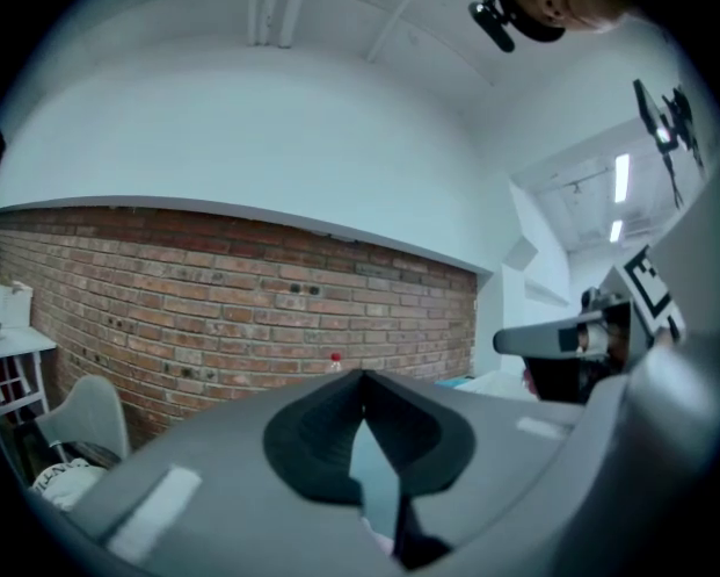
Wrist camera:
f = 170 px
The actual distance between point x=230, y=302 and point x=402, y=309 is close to 722mm.
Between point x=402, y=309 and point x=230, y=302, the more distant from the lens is point x=402, y=309.
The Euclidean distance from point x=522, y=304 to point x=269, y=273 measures 1591mm.
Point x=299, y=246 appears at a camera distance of 647mm.
